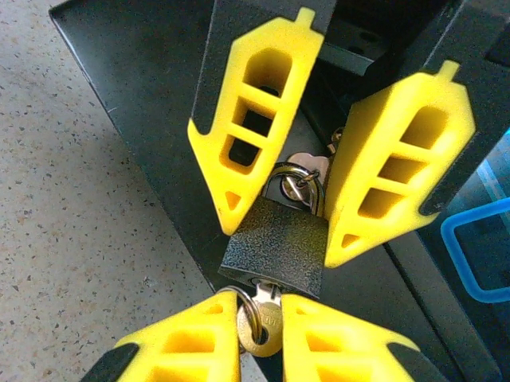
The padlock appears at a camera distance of 95 mm.
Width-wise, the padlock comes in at 26 mm.
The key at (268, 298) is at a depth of 93 mm.
